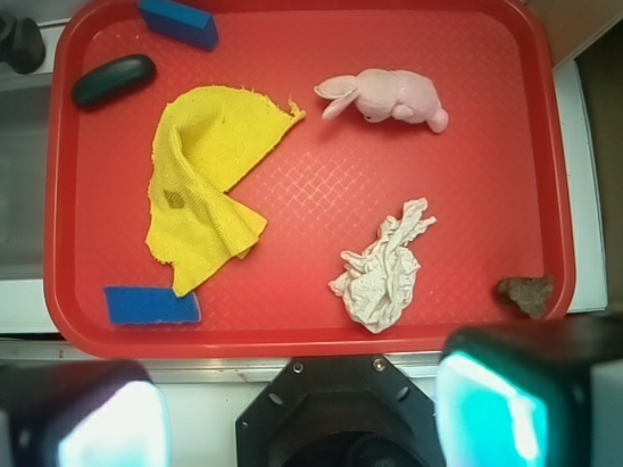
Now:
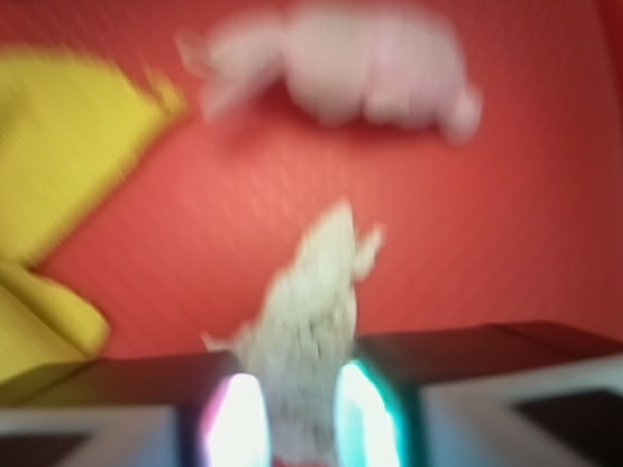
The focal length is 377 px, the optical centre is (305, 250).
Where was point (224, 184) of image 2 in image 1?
[322, 152]
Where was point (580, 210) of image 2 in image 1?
[506, 164]
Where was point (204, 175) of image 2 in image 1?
[312, 148]
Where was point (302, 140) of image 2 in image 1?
[361, 130]
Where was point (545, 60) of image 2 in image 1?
[485, 87]
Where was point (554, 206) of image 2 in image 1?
[491, 161]
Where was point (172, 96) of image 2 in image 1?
[295, 109]
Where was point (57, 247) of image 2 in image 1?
[237, 184]
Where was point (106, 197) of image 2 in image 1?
[262, 159]
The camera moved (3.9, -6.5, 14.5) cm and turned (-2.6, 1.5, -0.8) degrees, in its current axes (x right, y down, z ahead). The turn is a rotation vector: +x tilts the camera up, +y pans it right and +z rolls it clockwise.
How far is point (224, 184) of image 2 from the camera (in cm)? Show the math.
In image 1: (322, 152)
Lens distortion: small
With the camera's turn undone = (322, 152) rotated by (2.6, -1.5, 0.8) degrees = (314, 134)
Disparity in x = 314 − 224 = 90 px
Pixels from centre = 314 − 305 = 9 px
Depth = (focal length × move right − pixels from centre × move ahead) / disparity = (377 × 3.9 − 9 × 14.5) / 90 = (1470.3 − 130.5) / 90 = 1339.8 / 90 = 14.9 cm
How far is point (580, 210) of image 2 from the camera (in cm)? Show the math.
In image 1: (506, 164)
Lens distortion: too large to triangulate
Depth by eye ≈ 15.2 cm
